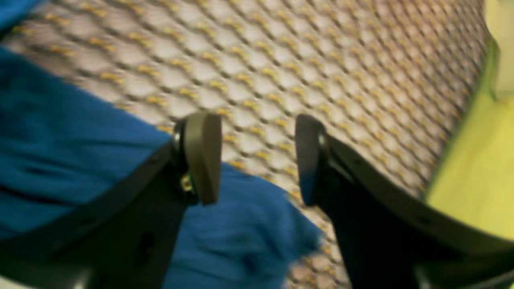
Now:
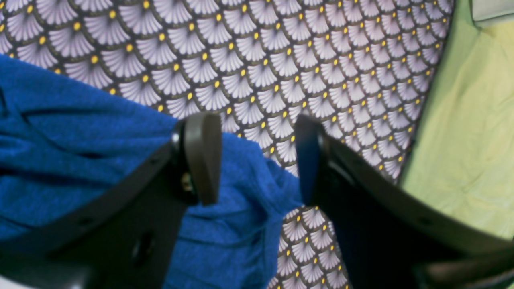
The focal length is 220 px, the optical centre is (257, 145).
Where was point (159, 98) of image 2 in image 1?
hidden
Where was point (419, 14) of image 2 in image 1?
[440, 81]
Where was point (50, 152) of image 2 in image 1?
[99, 180]
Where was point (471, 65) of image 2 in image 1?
[481, 132]
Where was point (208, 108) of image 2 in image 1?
[244, 151]
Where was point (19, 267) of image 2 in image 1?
on the gripper
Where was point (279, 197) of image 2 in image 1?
[300, 245]
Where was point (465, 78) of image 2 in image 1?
[474, 144]
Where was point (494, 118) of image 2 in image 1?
[496, 182]
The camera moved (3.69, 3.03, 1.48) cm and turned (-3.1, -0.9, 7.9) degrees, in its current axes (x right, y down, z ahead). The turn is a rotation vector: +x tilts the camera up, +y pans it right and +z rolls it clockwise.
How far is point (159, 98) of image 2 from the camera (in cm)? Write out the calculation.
Same point in image 1: hidden, so can't triangulate
Estimated depth ≈ 19.2 cm
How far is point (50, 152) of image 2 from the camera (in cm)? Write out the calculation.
Same point in image 1: (99, 180)
Lens distortion: small
With the camera's turn undone = (99, 180) rotated by (3.1, 0.9, -7.9) degrees = (111, 188)
Disparity in x = 111 − 50 = 61 px
Pixels from centre = 111 − 257 = -146 px
Depth = (focal length × move right − pixels from centre × move ahead) ÷ disparity = (220 × 3.69 − (-146) × 1.48) ÷ 61 = (811.8 − (-216.08)) ÷ 61 = 1027.88 ÷ 61 = 16.9 cm
